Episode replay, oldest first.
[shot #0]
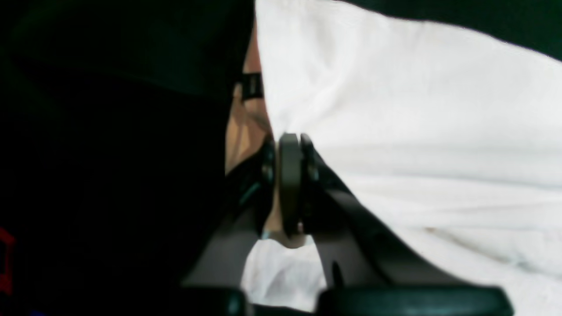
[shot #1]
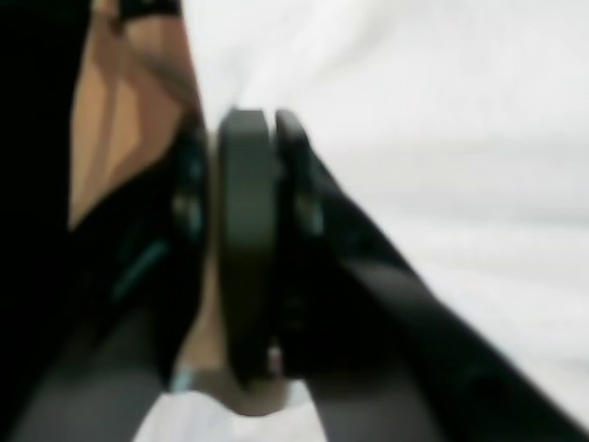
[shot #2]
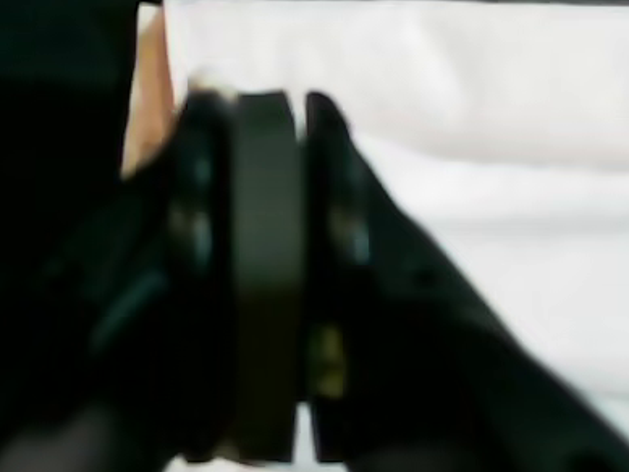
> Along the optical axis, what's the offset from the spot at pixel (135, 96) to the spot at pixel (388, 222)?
Approximately -147 mm.
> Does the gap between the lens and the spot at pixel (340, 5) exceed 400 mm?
no
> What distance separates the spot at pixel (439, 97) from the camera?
Roughly 233 mm from the viewpoint.
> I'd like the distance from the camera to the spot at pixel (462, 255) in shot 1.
The depth is 150 mm.
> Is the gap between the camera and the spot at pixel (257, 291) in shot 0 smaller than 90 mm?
no
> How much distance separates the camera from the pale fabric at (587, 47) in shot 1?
About 145 mm from the camera.
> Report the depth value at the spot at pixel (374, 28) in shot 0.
138 mm.
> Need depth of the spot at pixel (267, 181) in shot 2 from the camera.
It's roughly 97 mm from the lens.
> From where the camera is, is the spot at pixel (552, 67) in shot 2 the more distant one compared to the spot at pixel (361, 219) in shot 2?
yes
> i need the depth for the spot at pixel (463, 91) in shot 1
The spot at pixel (463, 91) in shot 1 sits about 144 mm away.
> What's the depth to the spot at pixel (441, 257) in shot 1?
Somewhere near 148 mm.
